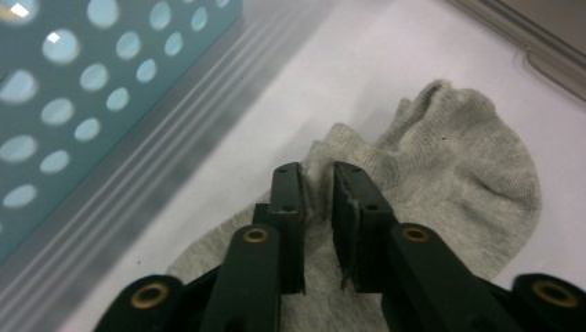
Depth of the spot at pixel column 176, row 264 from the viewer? 4.0 inches
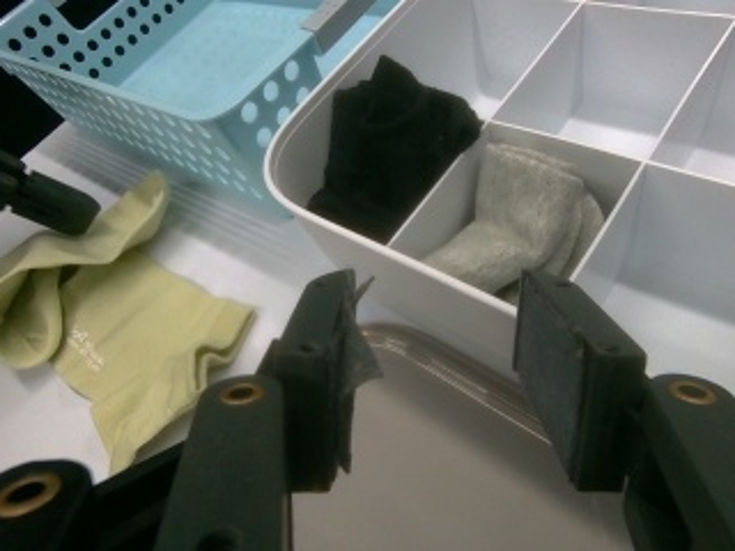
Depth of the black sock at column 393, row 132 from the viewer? 6.8 inches
